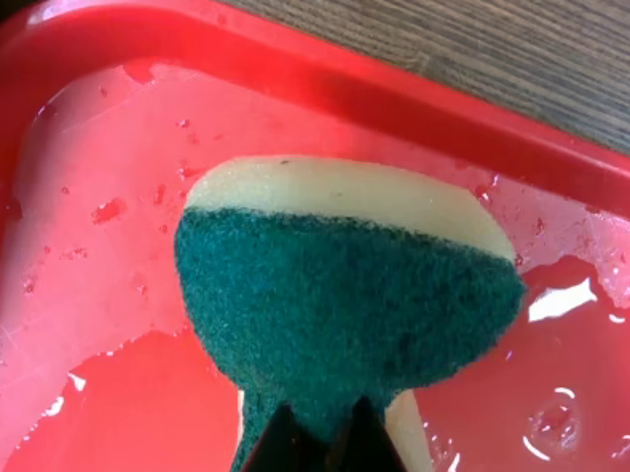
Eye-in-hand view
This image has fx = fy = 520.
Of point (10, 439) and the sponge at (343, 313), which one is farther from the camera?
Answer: point (10, 439)
